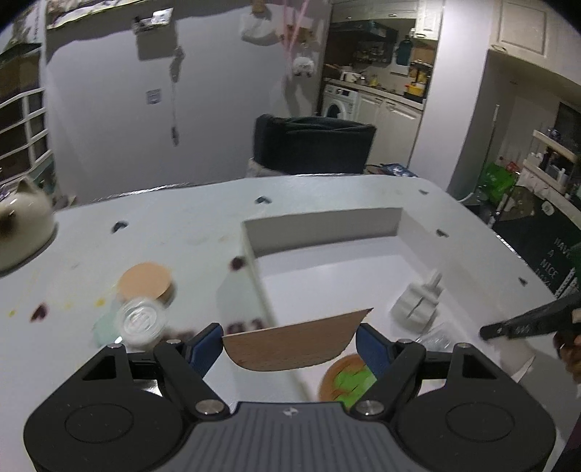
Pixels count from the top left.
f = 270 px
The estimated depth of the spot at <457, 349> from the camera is 0.084 m.
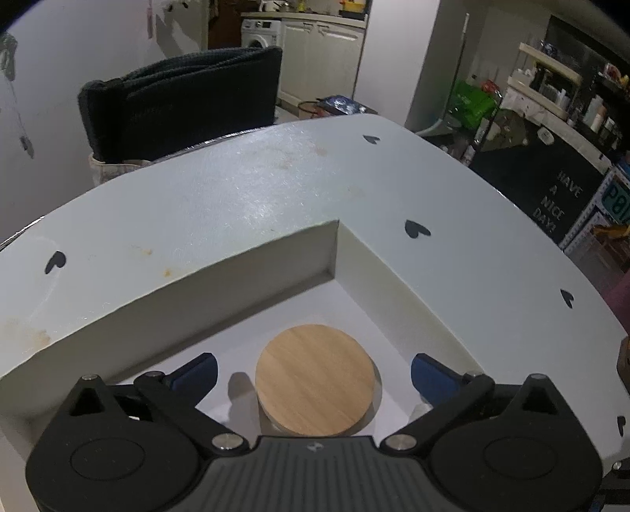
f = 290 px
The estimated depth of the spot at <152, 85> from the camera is 0.319 m.
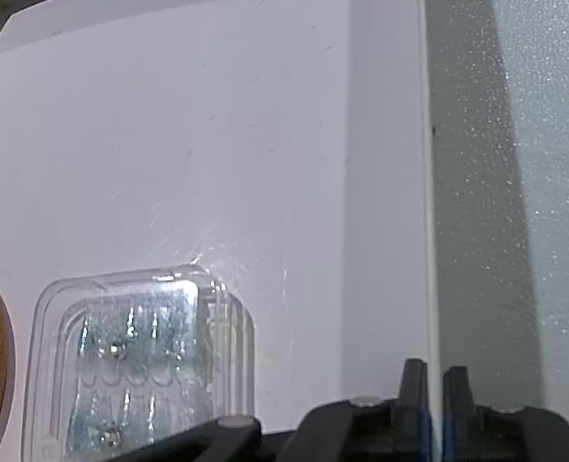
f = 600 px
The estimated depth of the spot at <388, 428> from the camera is 0.100 m.
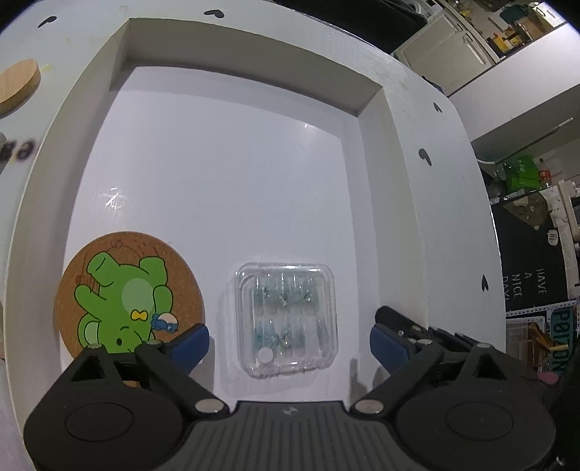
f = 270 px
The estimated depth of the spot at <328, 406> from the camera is 0.061 m.
